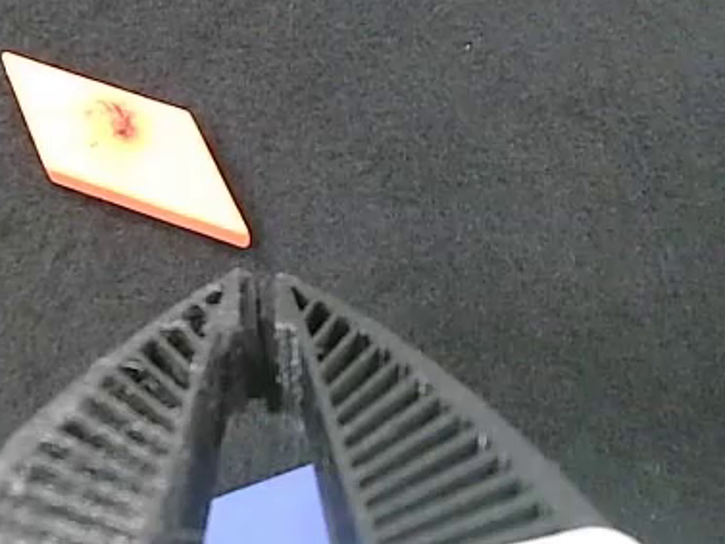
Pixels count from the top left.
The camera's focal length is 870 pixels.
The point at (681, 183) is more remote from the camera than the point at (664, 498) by 3 cm.
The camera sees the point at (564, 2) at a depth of 24 cm.
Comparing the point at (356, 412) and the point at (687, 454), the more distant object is the point at (687, 454).
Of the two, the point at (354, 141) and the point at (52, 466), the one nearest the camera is the point at (52, 466).
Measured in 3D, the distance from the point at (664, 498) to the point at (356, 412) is 10 cm.
